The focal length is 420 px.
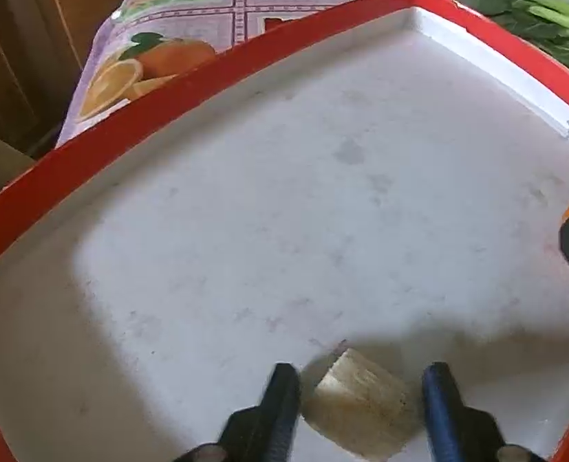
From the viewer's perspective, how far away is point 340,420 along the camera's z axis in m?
0.101

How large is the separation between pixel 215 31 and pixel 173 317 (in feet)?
0.610

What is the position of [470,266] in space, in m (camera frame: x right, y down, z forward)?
(0.070, 0.013, 0.148)

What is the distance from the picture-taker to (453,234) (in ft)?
0.513

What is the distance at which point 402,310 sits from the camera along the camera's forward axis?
14.0 cm

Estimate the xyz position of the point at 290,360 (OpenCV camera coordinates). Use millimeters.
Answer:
(1, 41, 131)

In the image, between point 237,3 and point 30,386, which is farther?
point 237,3

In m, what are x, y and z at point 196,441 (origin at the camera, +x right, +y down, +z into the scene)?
(-0.029, 0.063, 0.117)

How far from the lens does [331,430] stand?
0.335 ft

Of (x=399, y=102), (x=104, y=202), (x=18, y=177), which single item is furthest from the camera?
(x=399, y=102)

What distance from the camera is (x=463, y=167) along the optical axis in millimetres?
176

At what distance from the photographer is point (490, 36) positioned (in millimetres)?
206

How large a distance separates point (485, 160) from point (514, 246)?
4.7 centimetres

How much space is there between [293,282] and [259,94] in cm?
10.0

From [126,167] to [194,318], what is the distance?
76 mm

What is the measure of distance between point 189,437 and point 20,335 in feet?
0.249

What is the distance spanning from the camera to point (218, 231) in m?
0.158

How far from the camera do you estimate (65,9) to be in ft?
3.011

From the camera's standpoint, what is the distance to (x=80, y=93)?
25.0 centimetres

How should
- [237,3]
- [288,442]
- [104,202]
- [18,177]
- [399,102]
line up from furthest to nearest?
[237,3] → [399,102] → [104,202] → [18,177] → [288,442]

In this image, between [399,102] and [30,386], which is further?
[399,102]

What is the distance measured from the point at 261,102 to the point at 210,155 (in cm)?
4.0

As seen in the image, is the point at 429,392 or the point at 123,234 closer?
the point at 429,392
